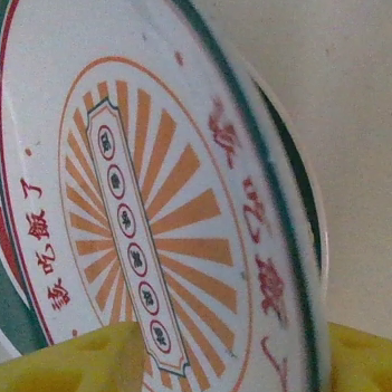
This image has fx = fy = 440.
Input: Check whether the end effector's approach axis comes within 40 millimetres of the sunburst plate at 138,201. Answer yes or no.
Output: Yes.
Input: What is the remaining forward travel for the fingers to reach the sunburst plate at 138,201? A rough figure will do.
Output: About 6 centimetres.
